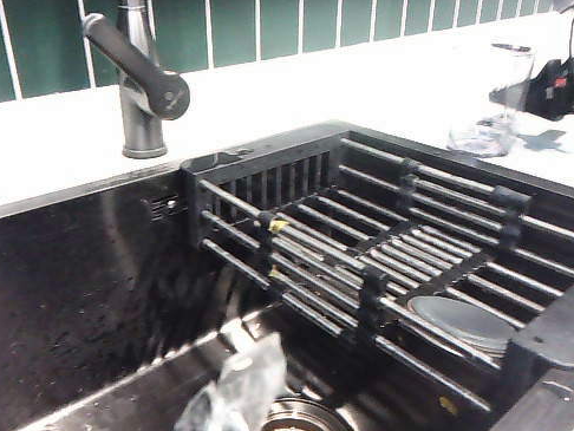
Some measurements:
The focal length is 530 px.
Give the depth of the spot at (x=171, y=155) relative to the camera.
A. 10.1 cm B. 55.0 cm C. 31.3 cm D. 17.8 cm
B. 55.0 cm
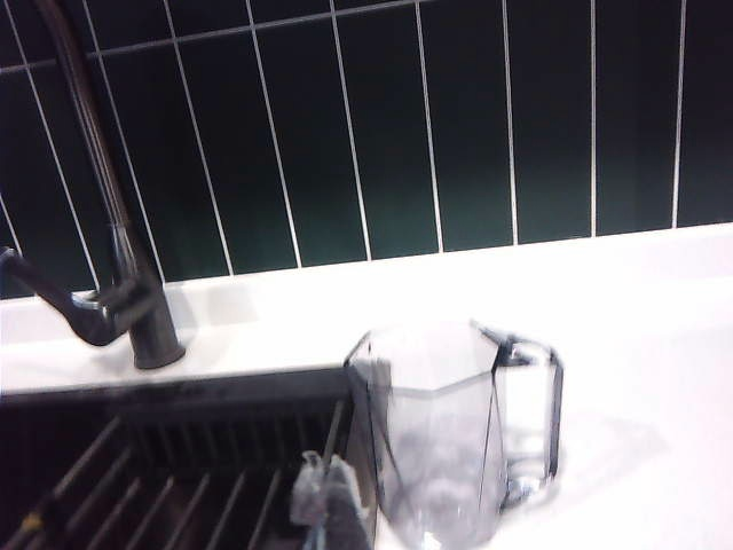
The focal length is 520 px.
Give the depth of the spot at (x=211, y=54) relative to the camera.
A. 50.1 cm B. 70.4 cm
A. 50.1 cm
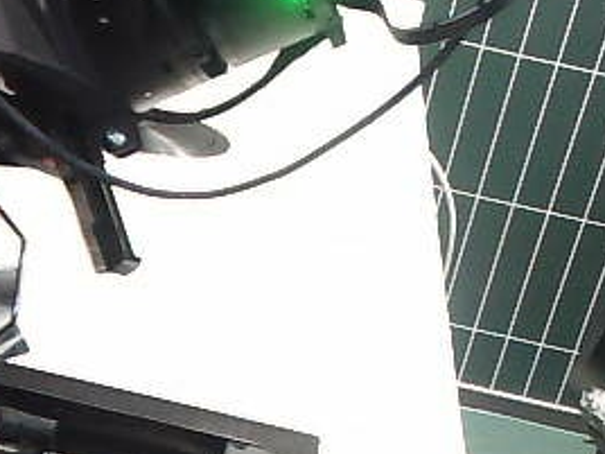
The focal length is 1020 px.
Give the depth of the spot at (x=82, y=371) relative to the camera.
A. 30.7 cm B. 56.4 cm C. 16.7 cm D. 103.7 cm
B. 56.4 cm
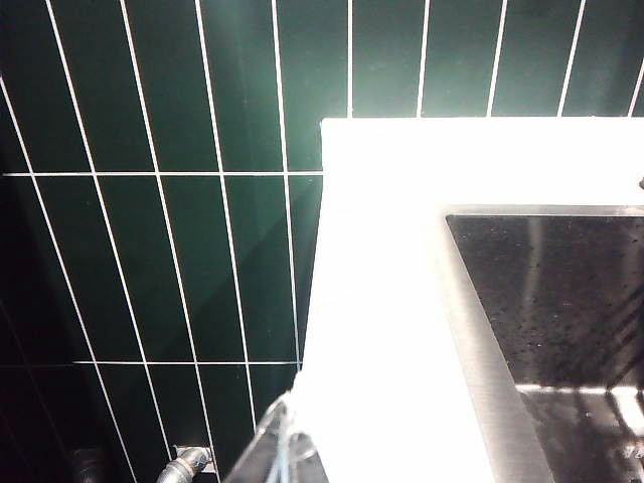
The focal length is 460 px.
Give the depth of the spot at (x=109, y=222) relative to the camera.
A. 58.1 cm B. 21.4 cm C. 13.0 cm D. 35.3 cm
A. 58.1 cm
